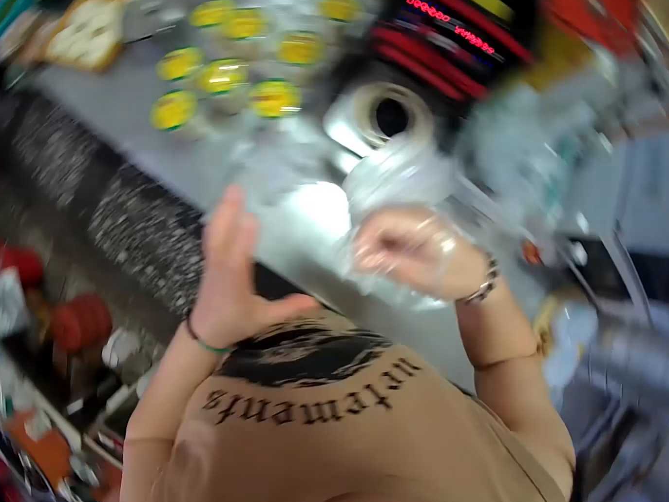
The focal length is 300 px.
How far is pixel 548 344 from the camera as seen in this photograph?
0.70 m

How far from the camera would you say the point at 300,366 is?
0.27 m

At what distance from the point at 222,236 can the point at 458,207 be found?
574 mm

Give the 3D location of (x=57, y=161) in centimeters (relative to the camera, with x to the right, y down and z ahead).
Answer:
(-165.5, -53.5, 115.5)

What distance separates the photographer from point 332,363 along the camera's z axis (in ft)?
0.87

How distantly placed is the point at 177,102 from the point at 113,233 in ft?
4.09

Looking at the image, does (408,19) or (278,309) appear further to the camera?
(408,19)

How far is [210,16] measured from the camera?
404 millimetres

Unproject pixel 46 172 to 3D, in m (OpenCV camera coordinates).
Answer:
(-1.725, -0.471, 1.118)

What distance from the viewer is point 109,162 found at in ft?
4.15

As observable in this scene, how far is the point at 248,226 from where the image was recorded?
20.3 centimetres

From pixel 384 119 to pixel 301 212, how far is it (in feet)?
1.03

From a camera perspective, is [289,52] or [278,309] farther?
[289,52]

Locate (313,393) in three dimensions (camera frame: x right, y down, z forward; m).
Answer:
(-0.016, 0.120, 0.232)

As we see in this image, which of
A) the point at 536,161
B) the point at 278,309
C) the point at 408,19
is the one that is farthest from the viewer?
the point at 536,161

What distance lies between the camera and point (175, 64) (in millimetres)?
436

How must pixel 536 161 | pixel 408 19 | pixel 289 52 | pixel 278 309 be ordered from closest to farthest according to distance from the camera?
pixel 278 309 < pixel 408 19 < pixel 289 52 < pixel 536 161

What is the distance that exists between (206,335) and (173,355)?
0.187 ft

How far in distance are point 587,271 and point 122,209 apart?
6.481ft

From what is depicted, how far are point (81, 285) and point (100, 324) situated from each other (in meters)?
0.26

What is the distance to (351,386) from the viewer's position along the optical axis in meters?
0.24

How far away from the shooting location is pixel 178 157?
59.5 cm

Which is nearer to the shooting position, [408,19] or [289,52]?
[408,19]
